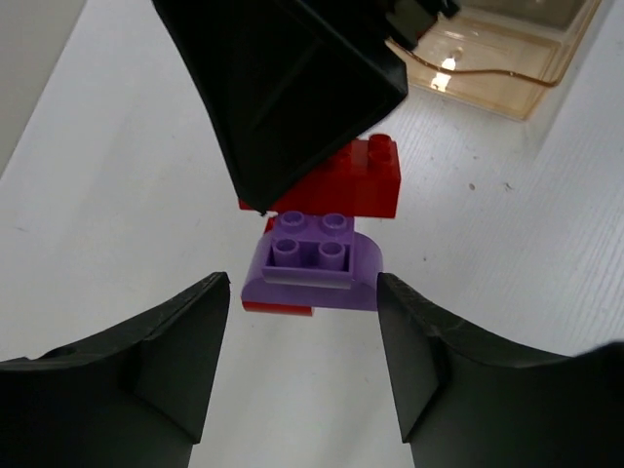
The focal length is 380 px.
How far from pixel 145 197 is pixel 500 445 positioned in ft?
1.312

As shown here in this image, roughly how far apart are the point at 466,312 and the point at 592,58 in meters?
0.226

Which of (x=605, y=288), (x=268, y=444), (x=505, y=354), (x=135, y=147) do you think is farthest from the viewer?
(x=135, y=147)

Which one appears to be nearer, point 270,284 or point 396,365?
point 396,365

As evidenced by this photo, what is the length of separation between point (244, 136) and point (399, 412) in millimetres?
101

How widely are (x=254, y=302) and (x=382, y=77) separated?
10.5 cm

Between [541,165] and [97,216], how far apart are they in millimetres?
428

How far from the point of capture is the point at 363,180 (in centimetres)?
14.3

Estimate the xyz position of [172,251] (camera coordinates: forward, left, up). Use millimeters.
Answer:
(378, 142, -12)

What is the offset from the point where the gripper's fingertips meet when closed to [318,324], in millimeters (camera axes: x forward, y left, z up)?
(182, -9, -57)

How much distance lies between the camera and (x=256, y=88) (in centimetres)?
11.2

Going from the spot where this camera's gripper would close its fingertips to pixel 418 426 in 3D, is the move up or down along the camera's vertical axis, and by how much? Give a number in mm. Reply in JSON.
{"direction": "down", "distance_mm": 30}

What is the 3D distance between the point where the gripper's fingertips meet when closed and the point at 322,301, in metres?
0.014

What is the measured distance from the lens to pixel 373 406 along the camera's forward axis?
311mm

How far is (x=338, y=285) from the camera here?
141 mm

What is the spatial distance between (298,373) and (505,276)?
0.618ft

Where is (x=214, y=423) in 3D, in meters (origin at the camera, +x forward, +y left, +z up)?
(0.344, 0.091, -0.167)

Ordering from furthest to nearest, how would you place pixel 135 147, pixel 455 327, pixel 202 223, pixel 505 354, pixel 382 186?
pixel 135 147 > pixel 202 223 > pixel 382 186 > pixel 455 327 > pixel 505 354

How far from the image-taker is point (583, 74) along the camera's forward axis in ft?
0.988

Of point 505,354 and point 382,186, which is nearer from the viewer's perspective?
point 505,354

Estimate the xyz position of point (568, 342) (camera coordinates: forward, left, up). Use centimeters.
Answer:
(28.1, -18.9, -7.7)

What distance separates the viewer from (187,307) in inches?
4.19

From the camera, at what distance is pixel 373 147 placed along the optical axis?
0.150m

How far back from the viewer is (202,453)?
0.344m

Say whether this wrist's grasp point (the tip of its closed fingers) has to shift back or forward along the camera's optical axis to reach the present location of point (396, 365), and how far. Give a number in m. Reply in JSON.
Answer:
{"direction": "back", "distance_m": 0.031}

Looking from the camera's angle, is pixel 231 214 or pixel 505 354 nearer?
pixel 505 354

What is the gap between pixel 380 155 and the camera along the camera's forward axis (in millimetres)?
147
